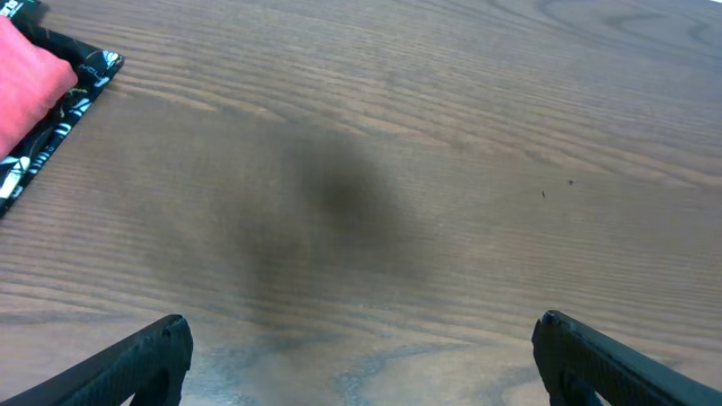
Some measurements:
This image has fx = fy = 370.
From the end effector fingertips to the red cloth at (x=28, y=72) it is 29.3 centimeters.
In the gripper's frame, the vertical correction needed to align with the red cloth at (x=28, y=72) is 4.4 centimeters up.
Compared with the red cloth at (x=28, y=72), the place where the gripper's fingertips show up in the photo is lower.
